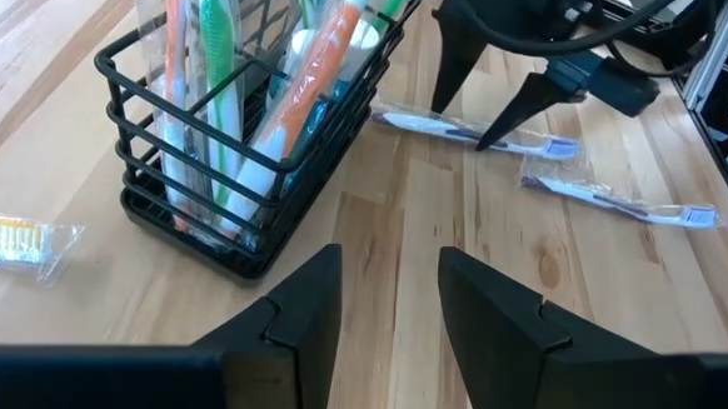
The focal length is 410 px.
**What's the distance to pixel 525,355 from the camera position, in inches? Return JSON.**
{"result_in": 2.5}

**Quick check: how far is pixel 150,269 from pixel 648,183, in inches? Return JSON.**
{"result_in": 16.5}

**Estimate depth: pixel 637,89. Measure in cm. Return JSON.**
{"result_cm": 23.6}

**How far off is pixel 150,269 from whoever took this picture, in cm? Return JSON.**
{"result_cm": 19.3}

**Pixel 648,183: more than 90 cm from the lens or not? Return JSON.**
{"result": false}

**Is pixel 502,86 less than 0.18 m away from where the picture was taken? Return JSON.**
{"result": false}

